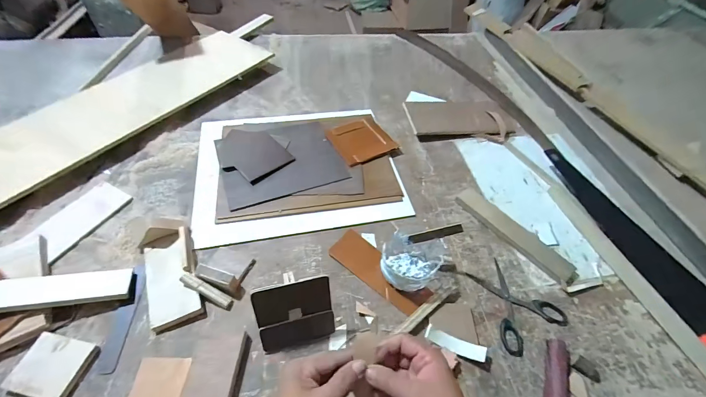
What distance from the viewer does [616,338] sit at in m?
0.478

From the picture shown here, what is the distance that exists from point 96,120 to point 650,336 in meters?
1.055

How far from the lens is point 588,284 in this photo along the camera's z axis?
539mm

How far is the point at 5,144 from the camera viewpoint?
593 mm

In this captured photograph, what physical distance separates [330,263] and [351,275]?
0.041 metres

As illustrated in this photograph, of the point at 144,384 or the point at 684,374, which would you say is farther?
the point at 684,374

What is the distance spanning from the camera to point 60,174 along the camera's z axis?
0.586 metres

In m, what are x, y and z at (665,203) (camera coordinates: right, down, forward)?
(0.583, 0.010, 0.595)

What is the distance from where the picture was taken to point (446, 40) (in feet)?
3.472

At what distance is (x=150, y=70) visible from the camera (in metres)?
0.778

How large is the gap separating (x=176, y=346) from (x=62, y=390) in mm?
132

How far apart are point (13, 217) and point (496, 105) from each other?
1030 millimetres

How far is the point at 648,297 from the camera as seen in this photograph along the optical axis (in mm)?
508

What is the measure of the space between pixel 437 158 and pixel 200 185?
1.630 ft

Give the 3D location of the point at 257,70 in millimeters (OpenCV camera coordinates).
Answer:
(-257, -345, 864)

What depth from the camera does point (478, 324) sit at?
48.4cm

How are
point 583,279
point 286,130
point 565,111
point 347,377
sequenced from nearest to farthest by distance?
point 347,377
point 583,279
point 286,130
point 565,111

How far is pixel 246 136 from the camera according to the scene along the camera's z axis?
689 millimetres

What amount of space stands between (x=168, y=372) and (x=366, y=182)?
17.20 inches

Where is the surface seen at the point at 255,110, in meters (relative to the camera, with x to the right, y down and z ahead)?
(-0.236, -0.212, 0.772)

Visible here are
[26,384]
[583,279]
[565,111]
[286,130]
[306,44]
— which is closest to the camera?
[26,384]

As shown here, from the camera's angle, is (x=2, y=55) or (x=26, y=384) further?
(x=2, y=55)

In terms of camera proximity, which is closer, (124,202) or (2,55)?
(124,202)
